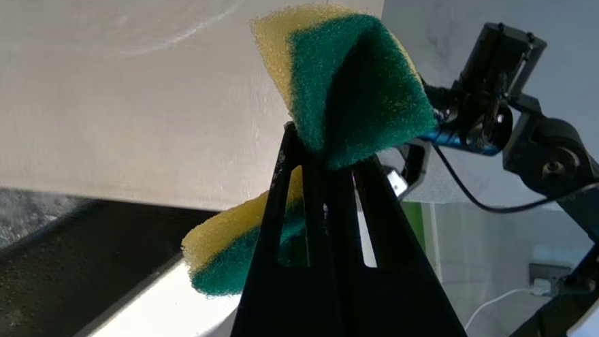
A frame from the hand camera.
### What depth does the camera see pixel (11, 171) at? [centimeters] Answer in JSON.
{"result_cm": 33}

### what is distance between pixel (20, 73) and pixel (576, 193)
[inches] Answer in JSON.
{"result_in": 19}

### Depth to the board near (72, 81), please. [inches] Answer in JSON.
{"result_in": 14}

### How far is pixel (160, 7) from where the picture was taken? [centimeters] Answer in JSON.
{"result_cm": 36}

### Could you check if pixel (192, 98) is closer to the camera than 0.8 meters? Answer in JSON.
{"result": true}

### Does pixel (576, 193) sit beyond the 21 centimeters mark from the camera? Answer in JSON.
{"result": true}

